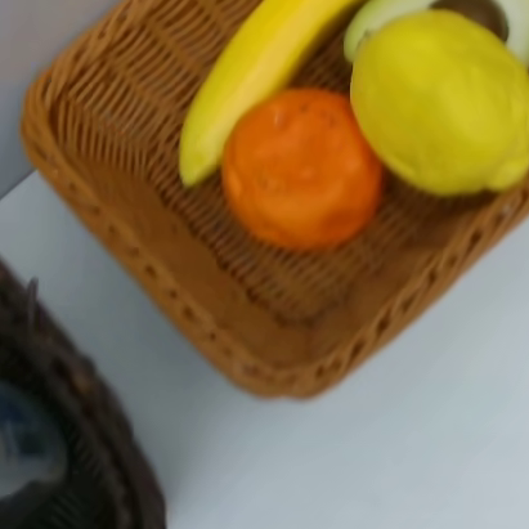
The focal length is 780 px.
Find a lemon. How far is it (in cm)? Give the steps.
Location: (445, 103)
Edge pixels: (373, 33), (519, 179)
Span in pixels = sqrt((519 - 373)^2 + (179 - 33)^2) = 206 px
Actual span: about 8.0 cm
Depth = focal length * actual span / span in pixels = 780 * 8.0 / 206 = 30.3 cm
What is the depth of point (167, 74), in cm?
37.4
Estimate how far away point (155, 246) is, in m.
0.335
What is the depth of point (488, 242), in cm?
31.2
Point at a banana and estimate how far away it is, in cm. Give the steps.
Location: (260, 61)
Edge pixels: (224, 49), (274, 93)
Span in pixels = sqrt((274 - 224)^2 + (93 - 49)^2) = 67 px
Actual span: about 2.9 cm
Depth = focal length * actual span / span in pixels = 780 * 2.9 / 67 = 33.8 cm
